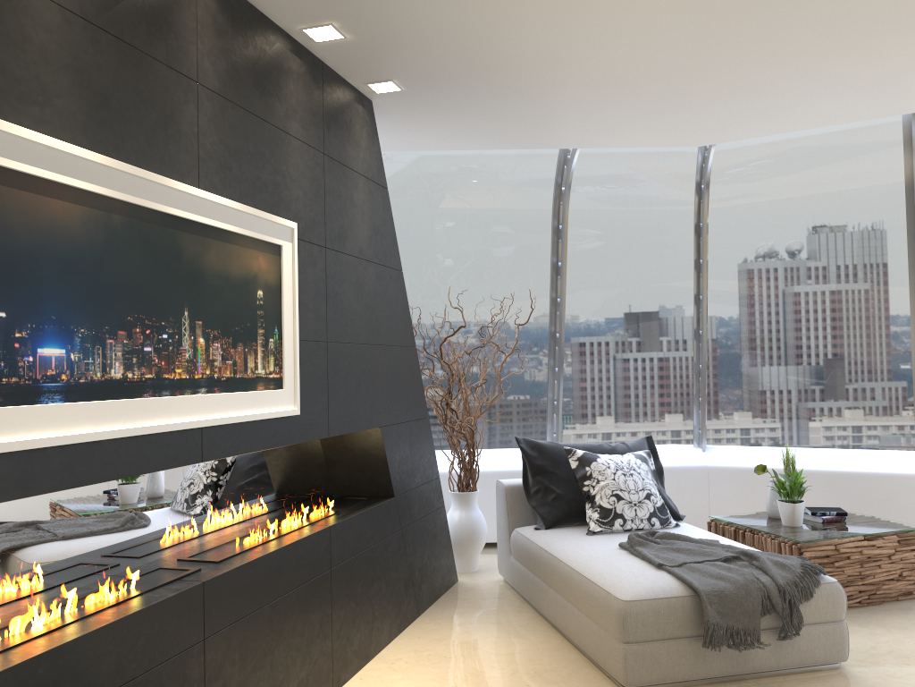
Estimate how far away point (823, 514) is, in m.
5.147
